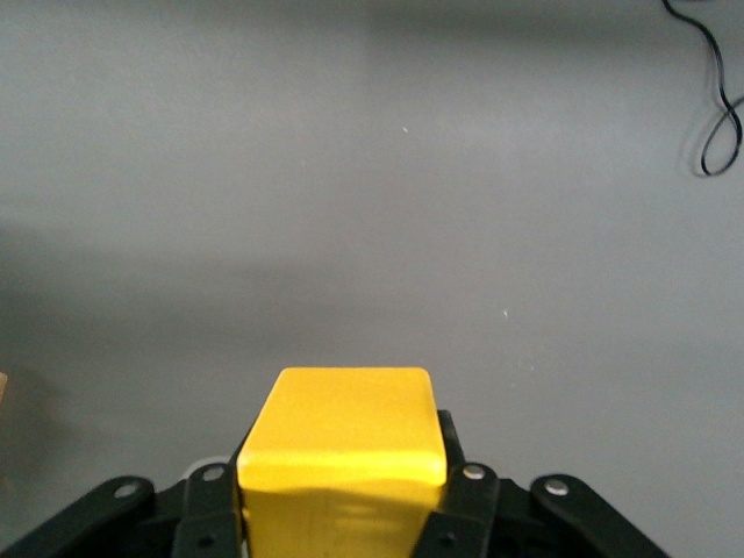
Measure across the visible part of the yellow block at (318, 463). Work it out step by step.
Physical span ≈ 5.0 cm
Edges: (237, 463), (445, 463)
Span in pixels = 445 − 237 = 208 px
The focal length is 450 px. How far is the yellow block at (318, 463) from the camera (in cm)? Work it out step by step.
Depth = focal length × physical span ÷ span in pixels = 450 × 5.0 ÷ 208 = 10.8 cm
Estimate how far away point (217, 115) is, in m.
0.53
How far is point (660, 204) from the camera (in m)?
0.52
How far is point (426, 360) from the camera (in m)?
0.59
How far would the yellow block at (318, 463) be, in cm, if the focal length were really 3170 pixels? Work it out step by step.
Depth = focal length × physical span ÷ span in pixels = 3170 × 5.0 ÷ 208 = 76.2 cm
